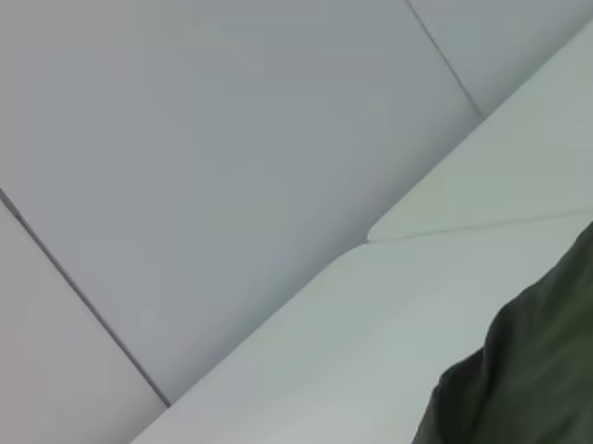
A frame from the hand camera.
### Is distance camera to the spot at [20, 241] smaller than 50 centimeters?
No.

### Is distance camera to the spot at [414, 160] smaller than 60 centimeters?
No.

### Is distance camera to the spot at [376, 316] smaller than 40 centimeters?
No.

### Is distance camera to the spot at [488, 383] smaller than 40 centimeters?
No.

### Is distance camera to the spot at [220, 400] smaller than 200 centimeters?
Yes.

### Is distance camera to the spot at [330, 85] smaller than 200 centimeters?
Yes.

